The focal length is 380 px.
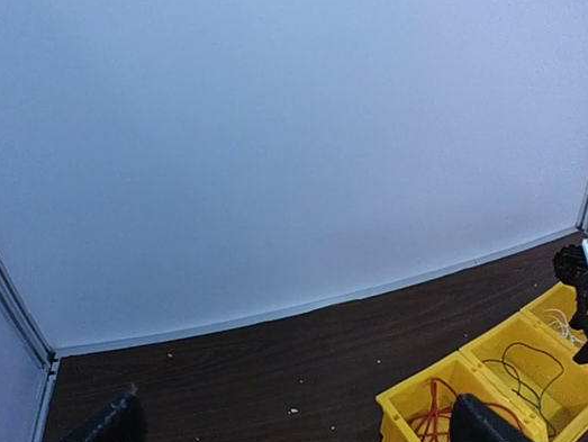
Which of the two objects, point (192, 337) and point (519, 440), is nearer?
point (519, 440)

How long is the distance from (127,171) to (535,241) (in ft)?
2.542

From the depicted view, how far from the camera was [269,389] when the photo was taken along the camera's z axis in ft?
1.529

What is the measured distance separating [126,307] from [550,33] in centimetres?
86.2

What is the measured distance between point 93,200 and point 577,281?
22.09 inches

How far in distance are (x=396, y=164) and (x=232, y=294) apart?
0.324m

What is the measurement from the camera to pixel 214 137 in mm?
470

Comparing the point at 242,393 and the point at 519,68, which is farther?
the point at 519,68

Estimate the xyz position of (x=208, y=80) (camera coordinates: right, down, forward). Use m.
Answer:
(-0.105, -0.173, 0.435)

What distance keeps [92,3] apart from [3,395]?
1.787 ft

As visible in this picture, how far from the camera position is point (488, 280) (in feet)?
1.989

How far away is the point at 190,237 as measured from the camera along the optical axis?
525mm

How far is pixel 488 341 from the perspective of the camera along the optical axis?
404 mm

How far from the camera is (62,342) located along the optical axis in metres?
0.552

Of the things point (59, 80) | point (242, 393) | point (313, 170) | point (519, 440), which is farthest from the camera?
point (313, 170)

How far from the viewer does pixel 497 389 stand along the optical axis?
1.100 feet

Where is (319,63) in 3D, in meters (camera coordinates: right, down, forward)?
(0.033, -0.203, 0.458)

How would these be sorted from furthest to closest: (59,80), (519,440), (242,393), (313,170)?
(313,170)
(242,393)
(59,80)
(519,440)

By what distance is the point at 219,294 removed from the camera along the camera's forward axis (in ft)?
1.906

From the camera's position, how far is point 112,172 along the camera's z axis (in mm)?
456

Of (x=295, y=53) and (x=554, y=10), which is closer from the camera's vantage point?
(x=295, y=53)

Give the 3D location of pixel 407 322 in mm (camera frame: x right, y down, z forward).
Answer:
(174, 154, 547)

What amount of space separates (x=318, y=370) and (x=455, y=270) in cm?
32.7
